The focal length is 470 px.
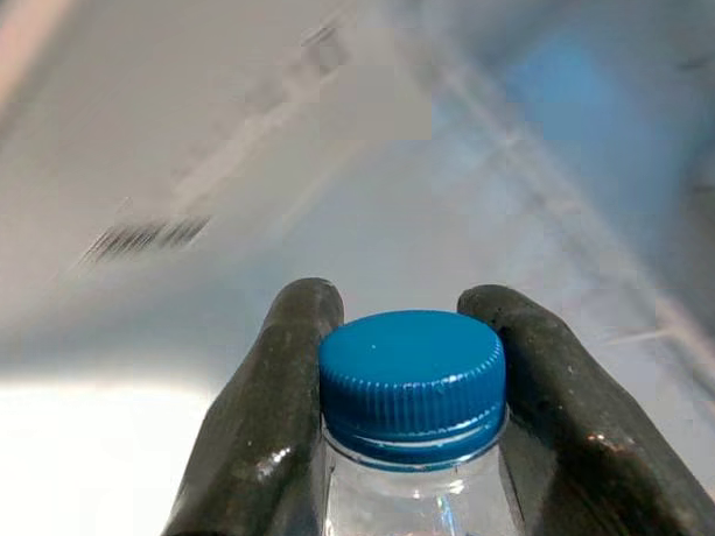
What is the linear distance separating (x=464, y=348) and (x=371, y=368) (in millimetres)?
15

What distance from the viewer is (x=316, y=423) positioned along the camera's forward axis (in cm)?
6.2

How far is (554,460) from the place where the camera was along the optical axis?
6.1 cm

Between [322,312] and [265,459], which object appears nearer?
[265,459]

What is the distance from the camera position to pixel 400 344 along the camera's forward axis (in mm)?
72

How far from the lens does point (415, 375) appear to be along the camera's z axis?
0.064 metres

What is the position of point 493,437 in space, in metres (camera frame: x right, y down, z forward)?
(0.020, 0.024, 0.068)

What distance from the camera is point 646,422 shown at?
0.060 meters

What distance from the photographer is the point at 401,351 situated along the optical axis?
0.070 meters

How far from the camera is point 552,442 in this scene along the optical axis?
0.061 meters

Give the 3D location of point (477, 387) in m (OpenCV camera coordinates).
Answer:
(0.016, 0.016, 0.065)

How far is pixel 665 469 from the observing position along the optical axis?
5.6 cm

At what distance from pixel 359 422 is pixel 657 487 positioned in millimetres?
36

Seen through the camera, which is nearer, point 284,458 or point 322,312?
point 284,458

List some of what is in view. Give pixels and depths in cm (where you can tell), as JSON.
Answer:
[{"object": "water bottle", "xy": [414, 434]}, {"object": "blue ribbed cap", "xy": [412, 381], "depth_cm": 6.3}]
